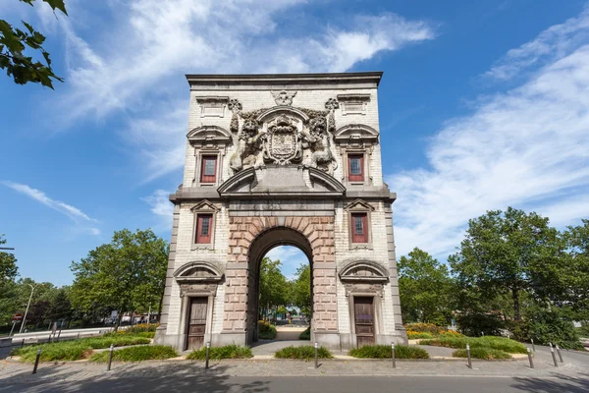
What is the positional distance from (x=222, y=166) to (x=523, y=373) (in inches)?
717

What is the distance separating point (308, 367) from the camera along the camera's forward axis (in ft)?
41.8

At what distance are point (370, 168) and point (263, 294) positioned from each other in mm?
29834

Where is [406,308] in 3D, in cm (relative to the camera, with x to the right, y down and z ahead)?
(1557, 1544, 4244)

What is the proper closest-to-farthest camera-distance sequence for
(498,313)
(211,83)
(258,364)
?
(258,364), (211,83), (498,313)

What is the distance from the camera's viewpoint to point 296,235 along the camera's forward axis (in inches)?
782

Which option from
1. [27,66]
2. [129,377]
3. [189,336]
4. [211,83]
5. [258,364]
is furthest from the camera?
[211,83]

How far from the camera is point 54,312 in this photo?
52500 millimetres

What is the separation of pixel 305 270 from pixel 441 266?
23913 mm

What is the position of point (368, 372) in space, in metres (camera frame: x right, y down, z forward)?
(2.90, 6.89, 11.98)

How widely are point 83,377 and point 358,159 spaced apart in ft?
57.6

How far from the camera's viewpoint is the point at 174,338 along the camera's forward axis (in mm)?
16734

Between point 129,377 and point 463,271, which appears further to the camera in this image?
point 463,271

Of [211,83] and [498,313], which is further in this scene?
[498,313]

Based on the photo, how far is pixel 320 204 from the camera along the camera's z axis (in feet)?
61.0

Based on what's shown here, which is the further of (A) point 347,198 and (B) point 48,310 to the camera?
(B) point 48,310

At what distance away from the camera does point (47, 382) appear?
1097 cm

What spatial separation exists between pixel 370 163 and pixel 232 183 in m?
8.91

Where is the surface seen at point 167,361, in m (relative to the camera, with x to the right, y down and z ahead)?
(-6.02, 7.79, 14.51)

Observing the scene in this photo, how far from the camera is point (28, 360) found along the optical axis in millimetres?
14367

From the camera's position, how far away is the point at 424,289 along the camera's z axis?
1613 inches

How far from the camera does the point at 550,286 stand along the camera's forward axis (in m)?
28.6

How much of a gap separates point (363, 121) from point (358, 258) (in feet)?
30.3
